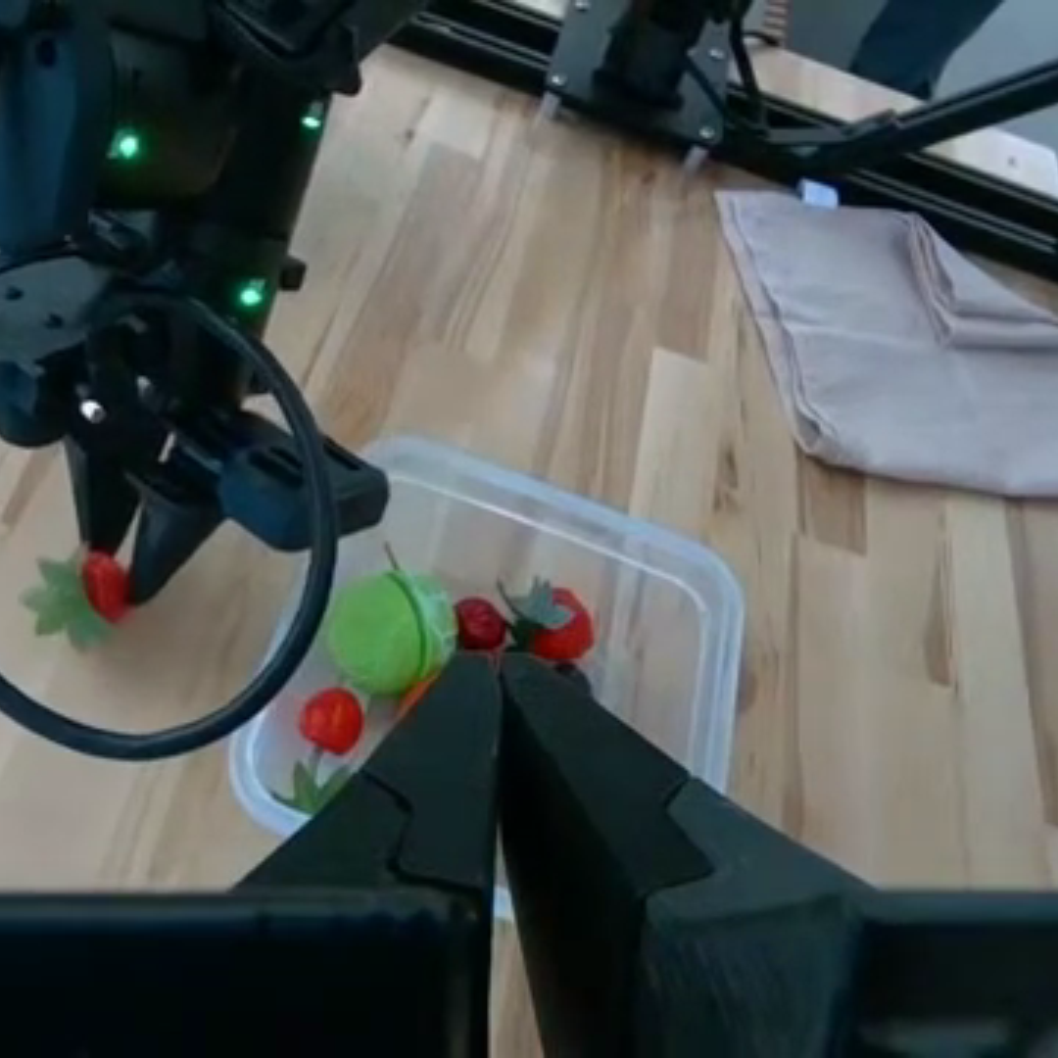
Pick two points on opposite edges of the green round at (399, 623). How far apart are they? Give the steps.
Physical span ≈ 5.5 cm
Edge pixels: (333, 663), (447, 596)
Span in the image = √((447 - 333)² + (663 - 596)²) = 132 px
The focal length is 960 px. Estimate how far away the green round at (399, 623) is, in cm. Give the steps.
Distance from the camera = focal length × physical span / span in the image = 960 × 5.5 / 132 = 40.0 cm
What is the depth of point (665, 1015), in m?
0.056
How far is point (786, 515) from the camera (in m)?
0.505
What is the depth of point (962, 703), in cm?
46.6
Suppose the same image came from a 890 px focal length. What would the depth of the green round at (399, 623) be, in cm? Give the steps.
Distance from the camera = focal length × physical span / span in the image = 890 × 5.5 / 132 = 37.1 cm
